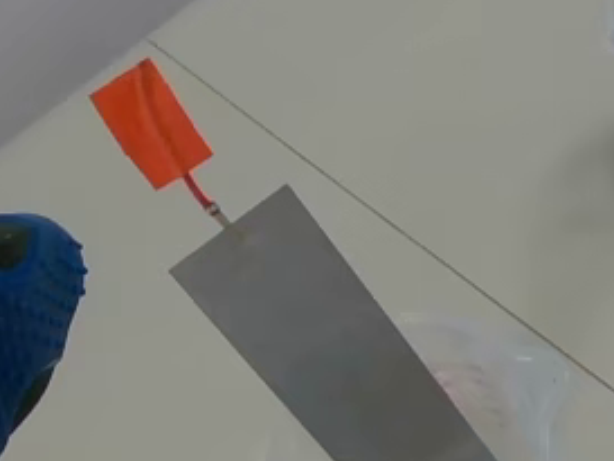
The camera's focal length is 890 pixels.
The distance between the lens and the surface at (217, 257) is 0.259 meters.
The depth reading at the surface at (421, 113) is 0.468 meters.
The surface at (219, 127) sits 0.519 meters from the camera.
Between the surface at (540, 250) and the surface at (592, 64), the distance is 0.119 meters.
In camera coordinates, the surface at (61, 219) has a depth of 0.519 meters.
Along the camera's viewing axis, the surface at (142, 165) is 0.251 meters out.
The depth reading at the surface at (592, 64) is 0.445 meters.
